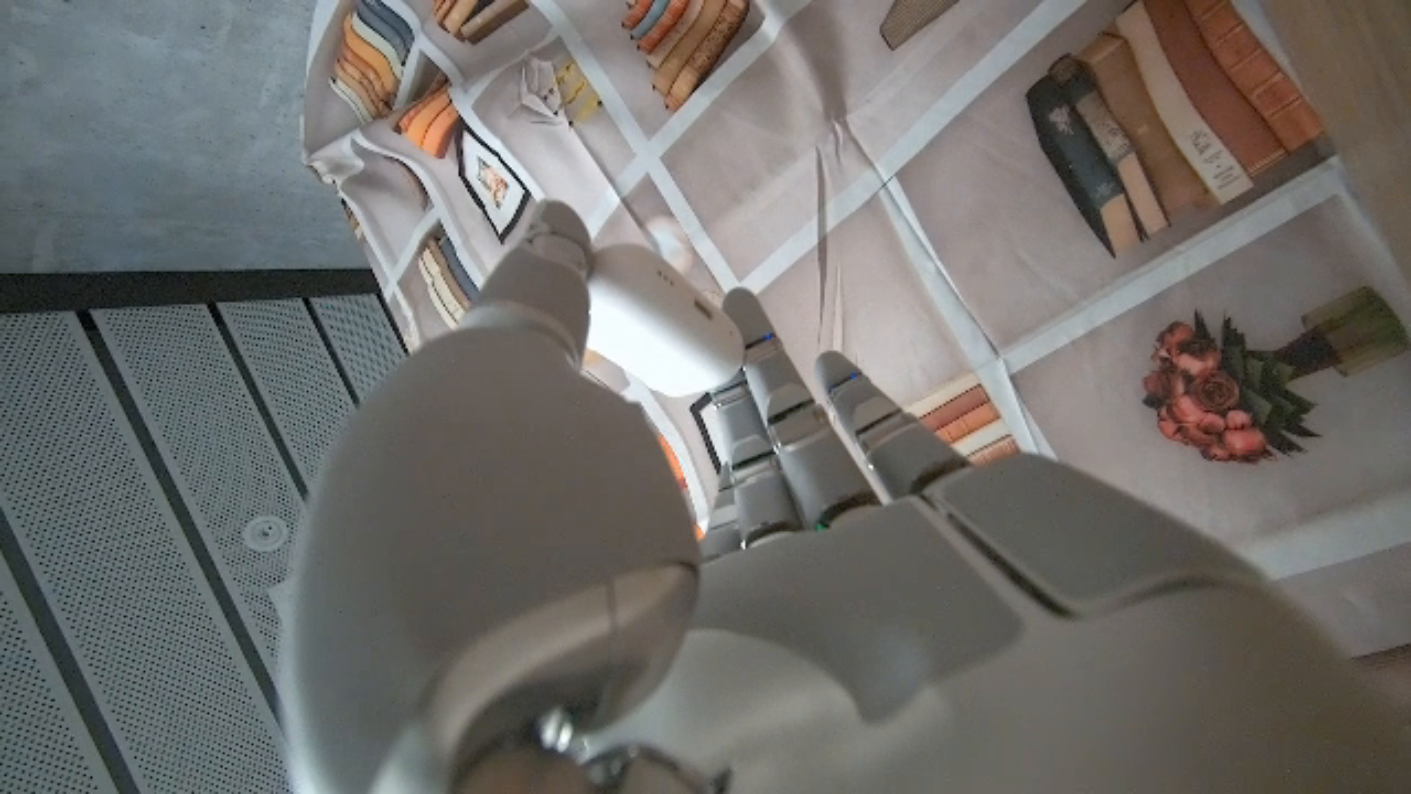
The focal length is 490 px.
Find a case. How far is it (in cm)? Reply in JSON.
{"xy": [658, 314], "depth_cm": 13.2}
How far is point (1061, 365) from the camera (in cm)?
35.3
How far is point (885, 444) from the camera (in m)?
0.125
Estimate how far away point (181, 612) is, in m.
0.910
